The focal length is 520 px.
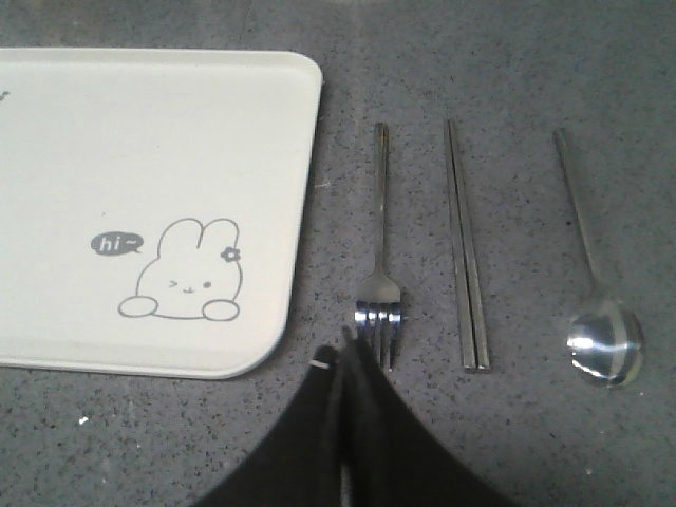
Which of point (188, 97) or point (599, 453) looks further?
point (188, 97)

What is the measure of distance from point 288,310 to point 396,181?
116mm

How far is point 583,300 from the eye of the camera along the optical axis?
28.5 cm

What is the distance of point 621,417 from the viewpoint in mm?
248

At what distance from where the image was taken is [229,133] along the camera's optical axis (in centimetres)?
37.2

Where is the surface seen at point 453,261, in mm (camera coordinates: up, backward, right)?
(-12, -304, 69)

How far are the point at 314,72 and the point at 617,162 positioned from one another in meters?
0.221

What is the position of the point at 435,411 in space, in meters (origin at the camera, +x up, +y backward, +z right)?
(-0.082, -0.253, 0.049)

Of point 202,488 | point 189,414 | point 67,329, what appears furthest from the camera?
point 67,329

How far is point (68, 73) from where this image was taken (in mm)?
419

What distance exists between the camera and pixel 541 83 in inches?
15.47

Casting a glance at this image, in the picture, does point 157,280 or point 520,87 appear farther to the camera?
point 520,87

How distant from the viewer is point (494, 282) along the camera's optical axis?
0.294 m

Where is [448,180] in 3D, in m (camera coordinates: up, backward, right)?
(0.040, -0.339, 0.074)

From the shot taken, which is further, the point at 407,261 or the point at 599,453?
the point at 407,261

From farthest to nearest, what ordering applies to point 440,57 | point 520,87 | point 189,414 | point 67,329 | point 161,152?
1. point 440,57
2. point 520,87
3. point 161,152
4. point 67,329
5. point 189,414

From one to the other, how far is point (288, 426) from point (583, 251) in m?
0.270

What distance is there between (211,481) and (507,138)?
0.915 ft

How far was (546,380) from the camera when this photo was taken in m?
0.260

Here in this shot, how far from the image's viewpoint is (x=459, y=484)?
0.065 meters

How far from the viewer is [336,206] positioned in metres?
0.331

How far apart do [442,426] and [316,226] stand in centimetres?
13.7

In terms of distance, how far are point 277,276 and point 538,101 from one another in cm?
23.3
